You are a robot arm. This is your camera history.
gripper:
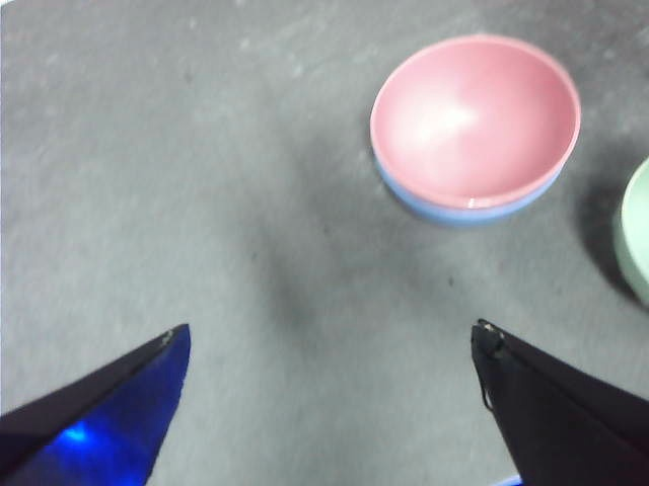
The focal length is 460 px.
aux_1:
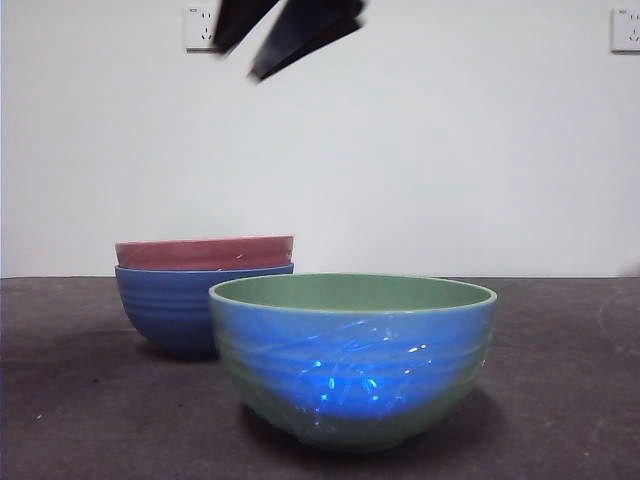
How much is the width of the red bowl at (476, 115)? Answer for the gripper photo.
Probably around 0.162 m.

